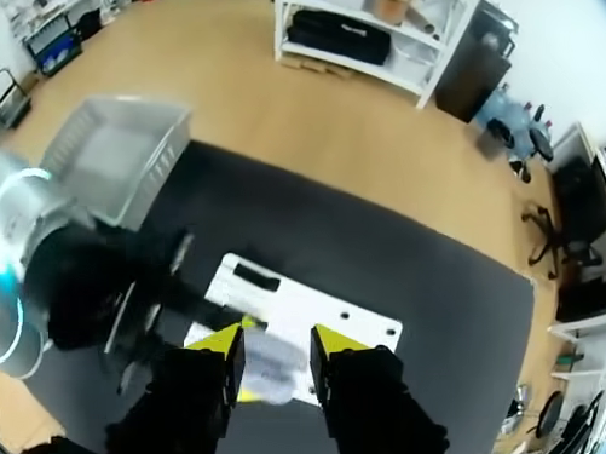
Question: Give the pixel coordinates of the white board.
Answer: column 367, row 319

